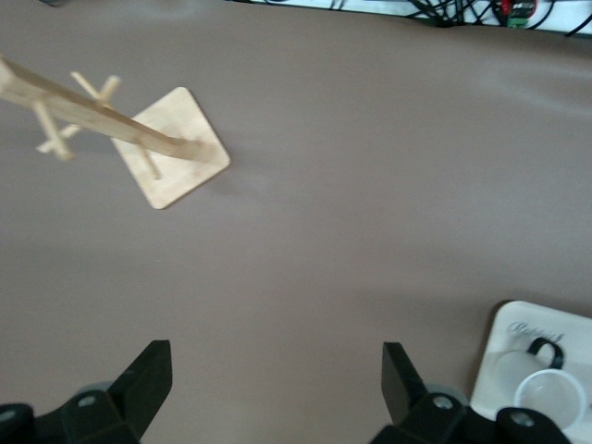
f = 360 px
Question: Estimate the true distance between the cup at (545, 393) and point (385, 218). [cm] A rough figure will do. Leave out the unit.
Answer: 39

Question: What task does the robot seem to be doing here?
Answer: It seems to be getting ready to move a mug between a tray and a wooden rack.

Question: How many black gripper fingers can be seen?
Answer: Two gripper fingers

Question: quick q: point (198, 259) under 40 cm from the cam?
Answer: no

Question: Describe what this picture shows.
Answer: A robot's open black gripper is over a plain grey-brown surface with a wooden peg stand at the upper left, a white mug with a black handle on a white tray at the lower right, and some dark cables along the top edge.

